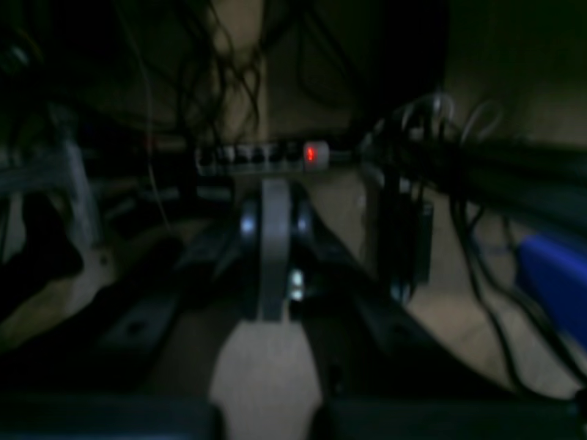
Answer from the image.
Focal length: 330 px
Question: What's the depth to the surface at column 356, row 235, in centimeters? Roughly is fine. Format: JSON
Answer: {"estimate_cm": 85}

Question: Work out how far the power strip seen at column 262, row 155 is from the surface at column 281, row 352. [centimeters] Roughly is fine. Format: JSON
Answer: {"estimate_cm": 55}

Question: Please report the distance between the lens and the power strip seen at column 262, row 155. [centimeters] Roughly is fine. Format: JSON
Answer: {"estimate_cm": 74}

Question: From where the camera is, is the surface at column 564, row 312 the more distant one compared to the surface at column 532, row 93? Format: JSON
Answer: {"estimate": false}

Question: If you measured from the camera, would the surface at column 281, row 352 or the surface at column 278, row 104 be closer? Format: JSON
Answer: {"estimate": "surface at column 278, row 104"}

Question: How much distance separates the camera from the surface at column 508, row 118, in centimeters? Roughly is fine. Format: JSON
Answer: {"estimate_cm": 77}

